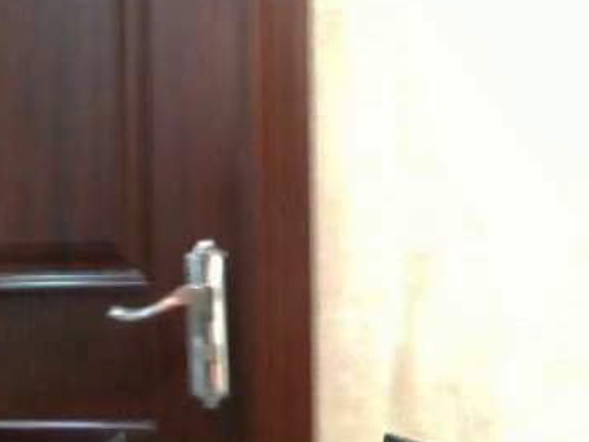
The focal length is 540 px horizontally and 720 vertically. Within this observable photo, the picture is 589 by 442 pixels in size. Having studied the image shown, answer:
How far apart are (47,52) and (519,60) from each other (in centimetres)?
52.0

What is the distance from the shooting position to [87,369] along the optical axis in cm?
63.8

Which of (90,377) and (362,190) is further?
(90,377)

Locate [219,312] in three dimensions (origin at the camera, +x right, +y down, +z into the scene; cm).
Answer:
(-8.7, 7.9, 62.5)

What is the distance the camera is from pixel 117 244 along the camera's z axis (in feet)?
2.101

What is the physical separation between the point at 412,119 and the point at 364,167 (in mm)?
56

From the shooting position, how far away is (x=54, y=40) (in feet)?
2.112

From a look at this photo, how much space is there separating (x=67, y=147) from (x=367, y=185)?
362 mm

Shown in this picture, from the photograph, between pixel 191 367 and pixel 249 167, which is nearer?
pixel 249 167

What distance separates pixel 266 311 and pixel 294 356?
0.138ft

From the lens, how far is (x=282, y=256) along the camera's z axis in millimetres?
522

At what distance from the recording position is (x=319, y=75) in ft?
1.790

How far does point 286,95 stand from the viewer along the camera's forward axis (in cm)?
52.6

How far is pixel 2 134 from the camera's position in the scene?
0.642m

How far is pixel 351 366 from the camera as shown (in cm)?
54.1

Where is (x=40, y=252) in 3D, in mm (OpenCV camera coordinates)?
(-312, 28, 641)

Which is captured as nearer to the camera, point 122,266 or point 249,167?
point 249,167

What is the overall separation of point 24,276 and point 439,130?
1.619 ft

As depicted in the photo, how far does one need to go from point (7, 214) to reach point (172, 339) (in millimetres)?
238

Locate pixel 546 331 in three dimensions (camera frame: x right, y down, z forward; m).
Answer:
(0.237, 0.079, 0.544)

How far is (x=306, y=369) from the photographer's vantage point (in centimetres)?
51.9
